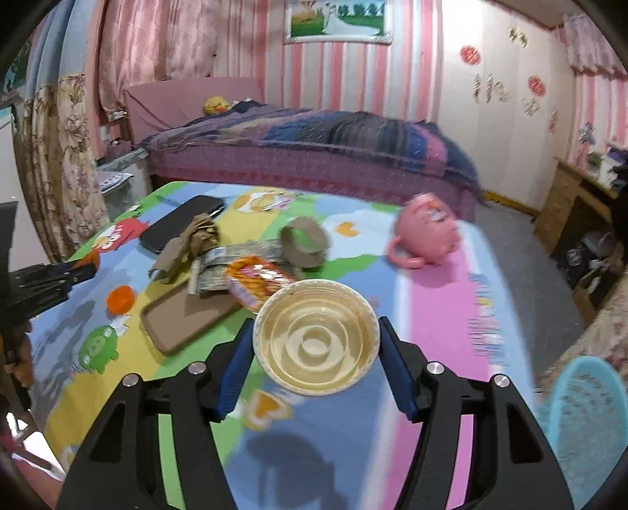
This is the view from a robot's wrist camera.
In this image, the depth of the paper cup at pixel [316, 337] is roughly 113mm.
Between the spot at pixel [450, 347] and the spot at pixel [226, 444], the object deeper in the scene is the spot at pixel [450, 347].
Of the spot at pixel [398, 255] and the spot at pixel [250, 202], the one nearer the lens is the spot at pixel [398, 255].
